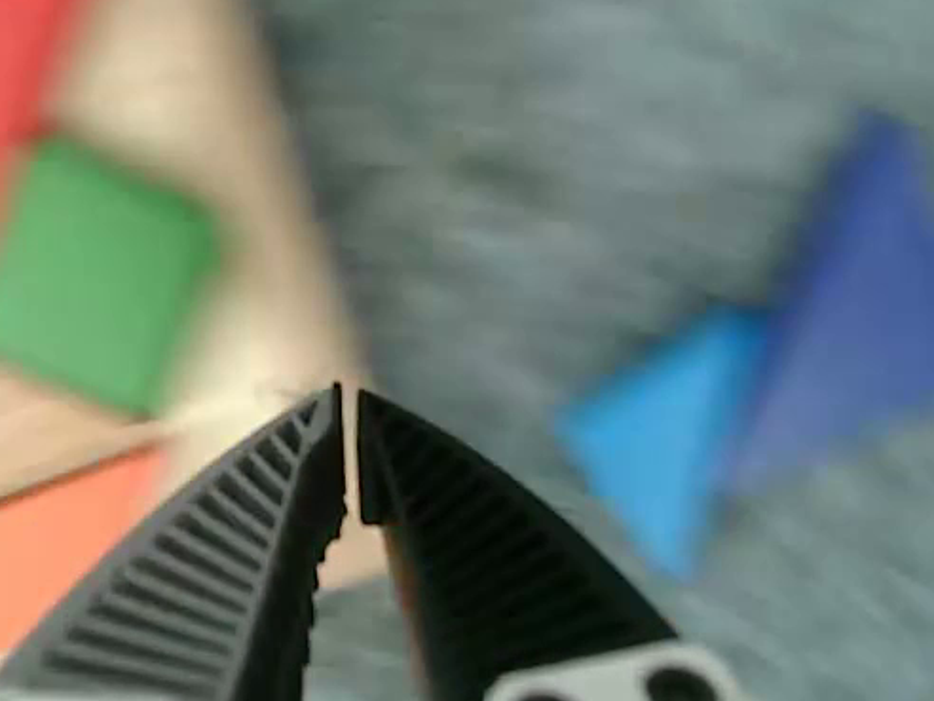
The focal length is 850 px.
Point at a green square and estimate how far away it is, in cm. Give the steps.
Position in the image: (92, 276)
Opposite edges: (50, 384), (138, 176)
Apparent span = sqrt((138 - 50)^2 + (384 - 176)^2) = 226 px
Real span: about 3.8 cm
Distance from the camera = focal length * real span / apparent span = 850 * 3.8 / 226 = 14.3 cm
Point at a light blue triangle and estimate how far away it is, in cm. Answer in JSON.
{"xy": [669, 437], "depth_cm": 13.8}
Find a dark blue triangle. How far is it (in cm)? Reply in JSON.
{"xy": [860, 316], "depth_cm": 13.3}
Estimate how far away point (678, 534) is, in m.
0.140
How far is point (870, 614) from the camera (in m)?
0.152
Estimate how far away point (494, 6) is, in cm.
13.6
